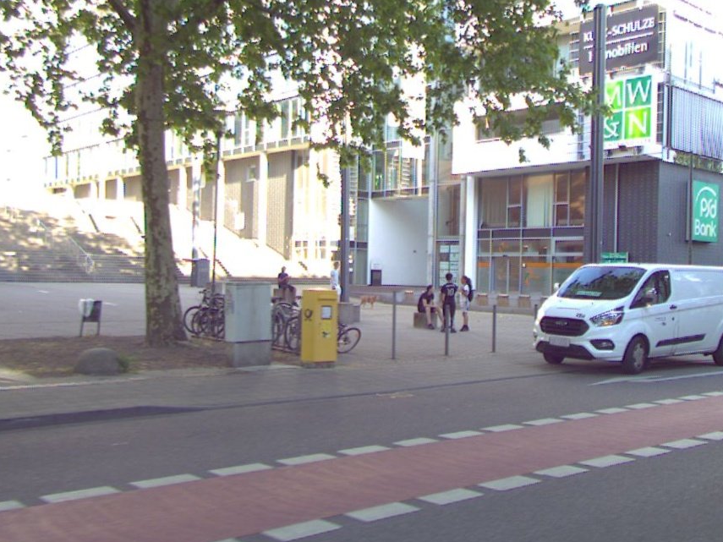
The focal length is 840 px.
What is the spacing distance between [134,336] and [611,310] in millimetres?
9536

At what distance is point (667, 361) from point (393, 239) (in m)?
42.2

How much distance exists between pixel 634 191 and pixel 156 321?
1065 inches

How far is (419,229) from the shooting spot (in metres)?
60.5

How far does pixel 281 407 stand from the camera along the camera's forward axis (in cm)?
1030

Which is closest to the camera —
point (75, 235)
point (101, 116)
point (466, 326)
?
point (101, 116)

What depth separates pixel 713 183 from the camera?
1527 inches

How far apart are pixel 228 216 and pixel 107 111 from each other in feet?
147

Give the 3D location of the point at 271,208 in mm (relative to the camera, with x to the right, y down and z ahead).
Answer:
(-6326, -4204, 58907)

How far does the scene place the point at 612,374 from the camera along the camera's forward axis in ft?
47.4

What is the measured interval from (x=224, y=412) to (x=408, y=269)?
165ft

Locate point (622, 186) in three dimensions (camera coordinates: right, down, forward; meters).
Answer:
(11.64, -3.62, 37.79)

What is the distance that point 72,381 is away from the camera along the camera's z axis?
11.4m

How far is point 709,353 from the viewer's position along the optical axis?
62.8 feet

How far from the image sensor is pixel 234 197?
6234 centimetres

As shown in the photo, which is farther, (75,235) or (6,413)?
(75,235)

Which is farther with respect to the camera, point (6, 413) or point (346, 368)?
point (346, 368)

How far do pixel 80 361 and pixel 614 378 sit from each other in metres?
8.51

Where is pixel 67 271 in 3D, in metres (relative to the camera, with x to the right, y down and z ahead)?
(-15.08, -0.01, 42.62)

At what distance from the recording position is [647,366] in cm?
1572

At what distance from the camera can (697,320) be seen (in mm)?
16300

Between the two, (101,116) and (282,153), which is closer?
(101,116)

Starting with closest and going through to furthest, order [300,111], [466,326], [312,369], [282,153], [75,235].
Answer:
[312,369], [300,111], [466,326], [75,235], [282,153]
